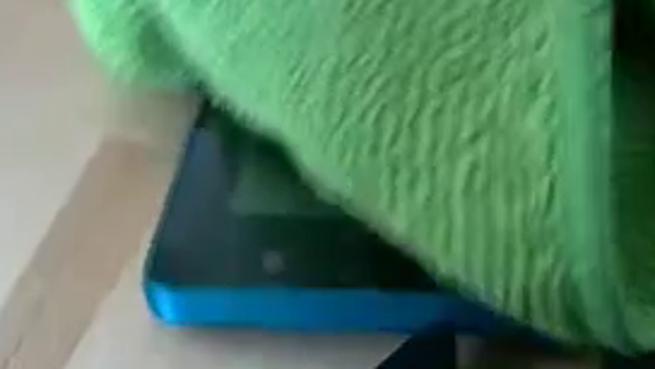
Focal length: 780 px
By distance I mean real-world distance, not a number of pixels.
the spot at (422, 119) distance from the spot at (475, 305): 3.0 cm
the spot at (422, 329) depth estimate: 9.8 cm
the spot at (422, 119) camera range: 7.6 cm
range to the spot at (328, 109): 8.3 cm
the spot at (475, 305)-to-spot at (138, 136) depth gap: 4.4 cm
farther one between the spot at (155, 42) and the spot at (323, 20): the spot at (155, 42)
